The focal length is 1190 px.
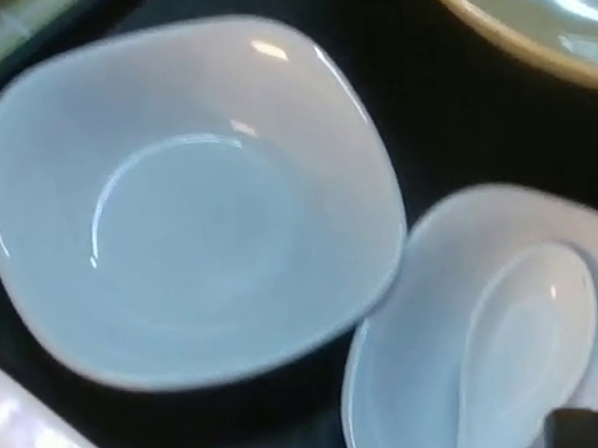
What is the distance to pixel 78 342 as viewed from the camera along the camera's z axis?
1.217ft

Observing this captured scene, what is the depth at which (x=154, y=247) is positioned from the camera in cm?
40.3

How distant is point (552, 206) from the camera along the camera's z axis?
1.296 feet

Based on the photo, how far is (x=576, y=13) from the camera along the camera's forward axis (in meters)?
0.46

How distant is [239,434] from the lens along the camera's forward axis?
0.38 meters

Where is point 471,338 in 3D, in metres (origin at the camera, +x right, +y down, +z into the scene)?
(0.055, 0.037, 0.383)

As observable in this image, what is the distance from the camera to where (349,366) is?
0.36 metres

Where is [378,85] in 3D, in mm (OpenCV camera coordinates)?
(30, -52, 446)

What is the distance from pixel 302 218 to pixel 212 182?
34 mm

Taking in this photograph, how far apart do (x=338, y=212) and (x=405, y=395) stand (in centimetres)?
6.6

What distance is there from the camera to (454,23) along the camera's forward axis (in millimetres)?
462

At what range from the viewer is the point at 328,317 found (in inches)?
14.70

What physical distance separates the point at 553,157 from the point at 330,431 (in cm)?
13.4

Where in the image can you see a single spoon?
(504,370)

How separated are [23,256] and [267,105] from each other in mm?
96
